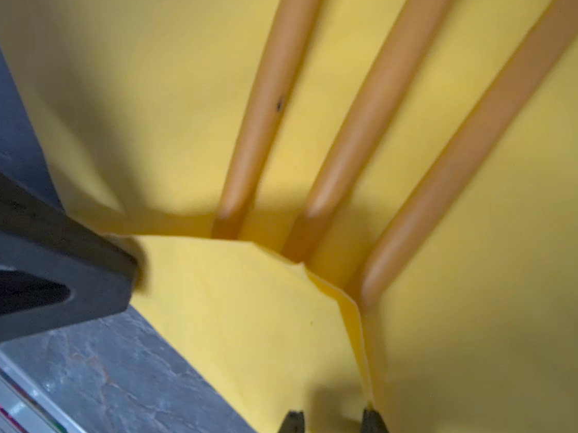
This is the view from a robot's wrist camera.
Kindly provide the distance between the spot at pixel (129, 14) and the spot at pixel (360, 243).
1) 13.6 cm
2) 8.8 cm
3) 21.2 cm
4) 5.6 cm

2

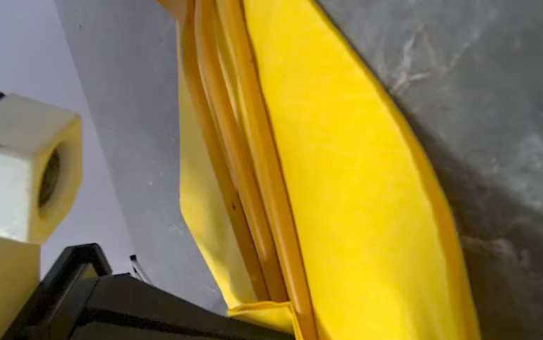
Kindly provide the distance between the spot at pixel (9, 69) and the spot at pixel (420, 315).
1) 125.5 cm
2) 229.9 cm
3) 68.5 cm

3

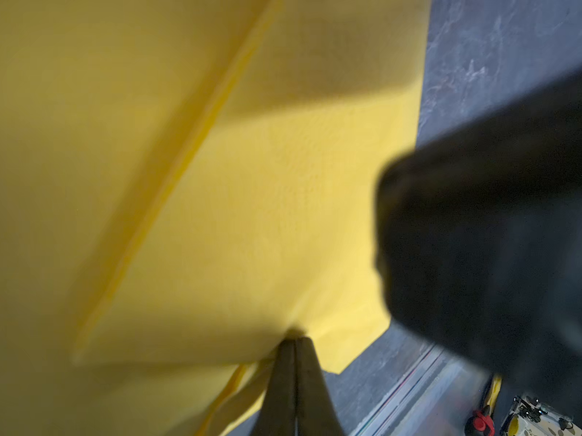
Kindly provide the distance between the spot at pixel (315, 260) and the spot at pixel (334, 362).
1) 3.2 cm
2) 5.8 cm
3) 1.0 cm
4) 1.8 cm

2

